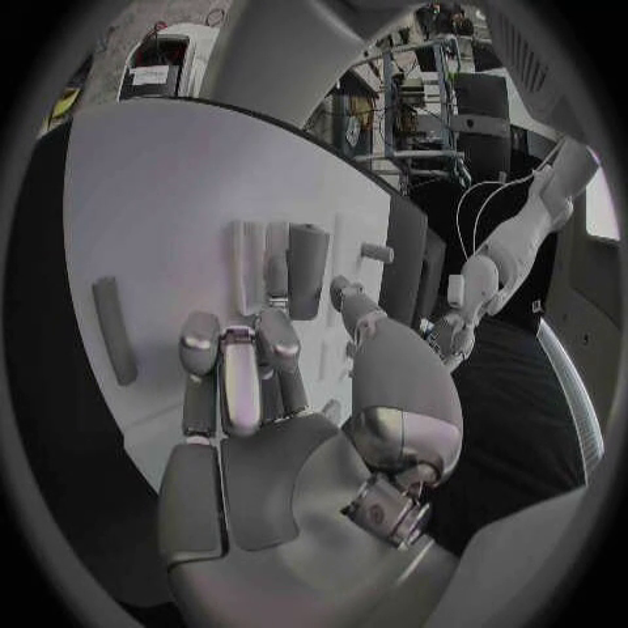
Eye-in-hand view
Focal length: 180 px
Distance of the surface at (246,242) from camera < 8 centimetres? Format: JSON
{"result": false}
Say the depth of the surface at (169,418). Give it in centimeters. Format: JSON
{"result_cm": 10.3}
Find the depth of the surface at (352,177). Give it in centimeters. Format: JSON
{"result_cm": 18.8}
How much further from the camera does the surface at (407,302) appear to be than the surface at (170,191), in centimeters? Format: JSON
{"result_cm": 45.1}
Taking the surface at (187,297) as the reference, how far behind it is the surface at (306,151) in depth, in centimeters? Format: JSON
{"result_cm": 3.5}
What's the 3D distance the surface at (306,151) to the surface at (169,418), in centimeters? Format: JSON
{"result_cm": 21.8}
